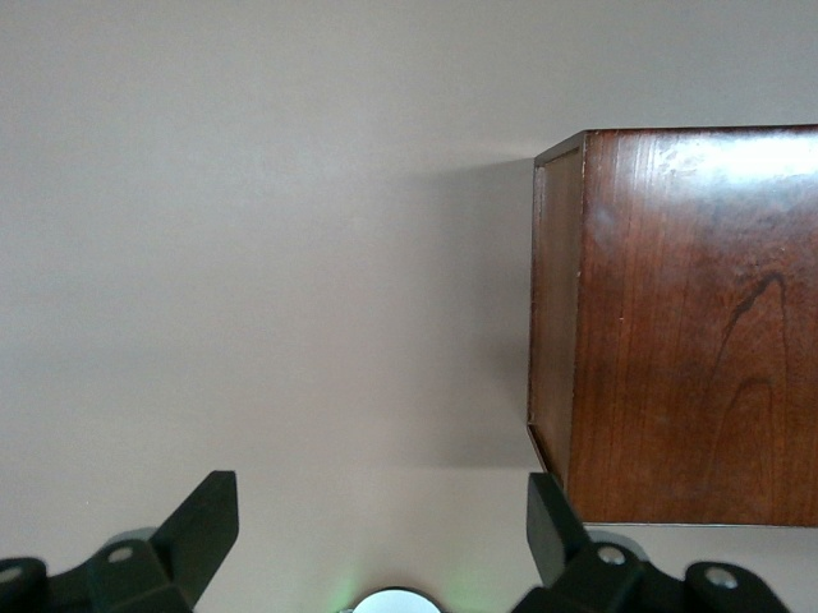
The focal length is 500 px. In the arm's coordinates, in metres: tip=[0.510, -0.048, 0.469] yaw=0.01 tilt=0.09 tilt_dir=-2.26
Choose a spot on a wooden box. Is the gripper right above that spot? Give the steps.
Wooden box: pixel (674, 373)
Going straight down, the gripper lands at: (427, 302)
Gap right in the image ≈ 0.215 m
Gap up in the image ≈ -0.034 m
Image right, in the arm's axes = (cos(yaw), sin(yaw)) = (cos(0.01), sin(0.01)) = (1.000, 0.010)
Image up, in the arm's axes = (-sin(yaw), cos(yaw)) = (-0.010, 1.000)
Move = gap right * image right + gap up * image up = 0.215 * (1.000, 0.010) + (-0.034) * (-0.010, 1.000) = (0.215, -0.032) m
New position = tip + move = (0.510, -0.048) + (0.215, -0.032) = (0.725, -0.080) m
Length of the move = sqrt(0.215^2 + (-0.032)^2) = 0.217 m
Lined up (within 0.02 m)? 0.217 >= 0.02, so no
